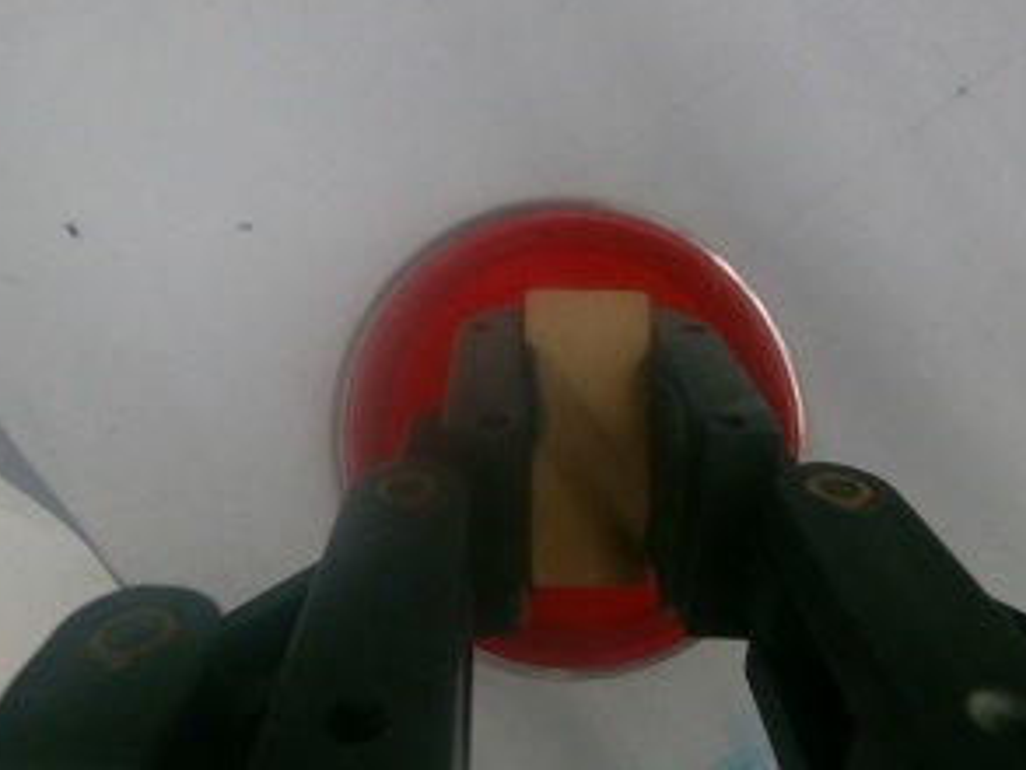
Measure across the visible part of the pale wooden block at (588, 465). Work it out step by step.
Physical size ≈ 3.6 cm
Edge pixels: (588, 292), (588, 589)
Apparent size = 589 - 292 = 297 px
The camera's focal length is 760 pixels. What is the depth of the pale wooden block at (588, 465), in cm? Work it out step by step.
Depth = focal length * physical size / apparent size = 760 * 3.6 / 297 = 9.2 cm
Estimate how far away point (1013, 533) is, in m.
0.14
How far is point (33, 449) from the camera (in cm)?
13.4
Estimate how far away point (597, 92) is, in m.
0.15
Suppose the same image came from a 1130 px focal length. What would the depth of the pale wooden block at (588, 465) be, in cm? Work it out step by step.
Depth = focal length * physical size / apparent size = 1130 * 3.6 / 297 = 13.7 cm
